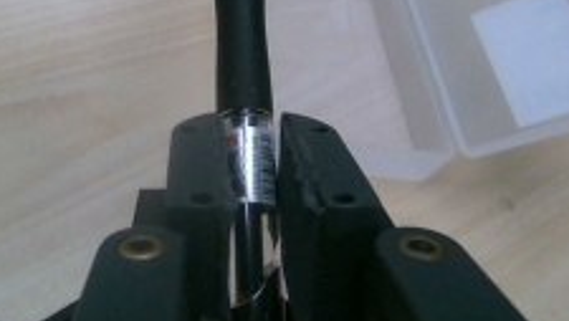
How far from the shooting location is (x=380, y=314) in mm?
76

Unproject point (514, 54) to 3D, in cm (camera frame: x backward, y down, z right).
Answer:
(-21.4, -3.9, 8.3)

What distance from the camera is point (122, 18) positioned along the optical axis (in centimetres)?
21.2

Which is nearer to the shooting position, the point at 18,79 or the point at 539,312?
the point at 18,79

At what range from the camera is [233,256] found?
9.1 cm

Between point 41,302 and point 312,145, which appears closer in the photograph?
point 312,145

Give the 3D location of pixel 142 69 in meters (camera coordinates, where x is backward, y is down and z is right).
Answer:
(-0.201, -0.034, -0.054)

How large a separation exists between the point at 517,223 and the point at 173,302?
0.617 feet

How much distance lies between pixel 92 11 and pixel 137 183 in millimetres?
80

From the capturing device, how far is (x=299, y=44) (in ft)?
0.769

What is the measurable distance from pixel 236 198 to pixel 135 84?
11.7 centimetres

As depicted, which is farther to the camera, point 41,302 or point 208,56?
point 208,56

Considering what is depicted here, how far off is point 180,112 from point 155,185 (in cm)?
3.2

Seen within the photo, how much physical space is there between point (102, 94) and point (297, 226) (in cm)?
12.7

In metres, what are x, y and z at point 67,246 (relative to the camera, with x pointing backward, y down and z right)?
(-0.157, 0.026, -0.065)

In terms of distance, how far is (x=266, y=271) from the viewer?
0.295ft

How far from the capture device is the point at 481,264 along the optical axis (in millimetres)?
206

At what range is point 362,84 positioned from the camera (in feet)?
0.767

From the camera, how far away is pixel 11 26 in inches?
7.56

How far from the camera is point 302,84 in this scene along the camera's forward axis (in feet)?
0.730

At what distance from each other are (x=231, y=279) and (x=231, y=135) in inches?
1.04

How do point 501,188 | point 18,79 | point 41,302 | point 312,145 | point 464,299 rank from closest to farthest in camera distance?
point 464,299
point 312,145
point 41,302
point 18,79
point 501,188

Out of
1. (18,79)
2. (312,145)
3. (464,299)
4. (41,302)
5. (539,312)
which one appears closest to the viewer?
(464,299)
